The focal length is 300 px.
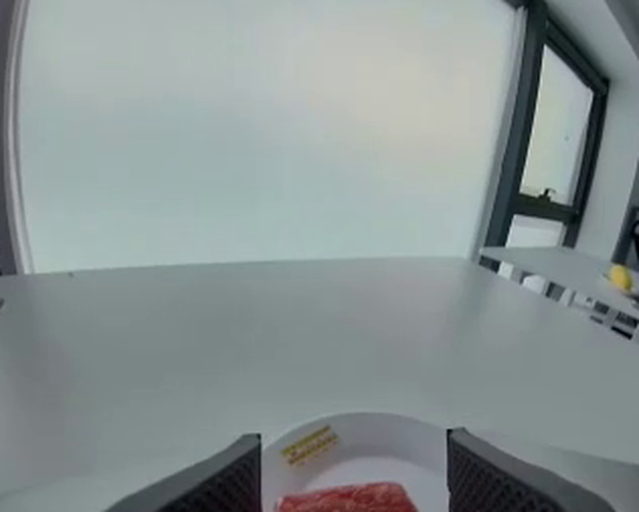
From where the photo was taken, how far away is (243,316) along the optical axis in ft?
1.050

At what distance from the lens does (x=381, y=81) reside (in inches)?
33.21

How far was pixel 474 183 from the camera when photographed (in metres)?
1.137

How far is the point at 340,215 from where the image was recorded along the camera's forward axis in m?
0.932

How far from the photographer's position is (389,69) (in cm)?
83.9

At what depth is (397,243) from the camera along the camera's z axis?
3.502 ft

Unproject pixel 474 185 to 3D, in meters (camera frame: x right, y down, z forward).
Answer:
(0.621, -0.299, 1.142)

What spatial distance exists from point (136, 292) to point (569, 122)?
75.85 inches

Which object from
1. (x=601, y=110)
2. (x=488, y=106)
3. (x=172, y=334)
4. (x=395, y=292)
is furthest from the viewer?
(x=601, y=110)

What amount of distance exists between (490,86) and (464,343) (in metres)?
1.156

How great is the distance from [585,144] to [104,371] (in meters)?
2.235

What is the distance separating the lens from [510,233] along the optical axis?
131.7 cm

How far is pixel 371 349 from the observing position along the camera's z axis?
28.6cm

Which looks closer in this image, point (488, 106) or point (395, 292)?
point (395, 292)

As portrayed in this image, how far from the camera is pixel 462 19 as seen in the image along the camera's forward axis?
87.4cm

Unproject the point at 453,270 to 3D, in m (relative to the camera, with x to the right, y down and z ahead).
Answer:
(0.254, 0.024, 0.545)

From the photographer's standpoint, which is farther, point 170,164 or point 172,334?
point 170,164

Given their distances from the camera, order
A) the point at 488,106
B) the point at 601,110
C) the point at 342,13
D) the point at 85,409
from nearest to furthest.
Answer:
1. the point at 85,409
2. the point at 342,13
3. the point at 488,106
4. the point at 601,110

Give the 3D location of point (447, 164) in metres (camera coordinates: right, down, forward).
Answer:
(0.464, -0.343, 1.050)

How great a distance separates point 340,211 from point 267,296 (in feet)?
1.970

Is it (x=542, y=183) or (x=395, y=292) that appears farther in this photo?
(x=542, y=183)

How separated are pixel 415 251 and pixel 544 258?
0.460m

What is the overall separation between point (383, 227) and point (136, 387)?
0.907 metres
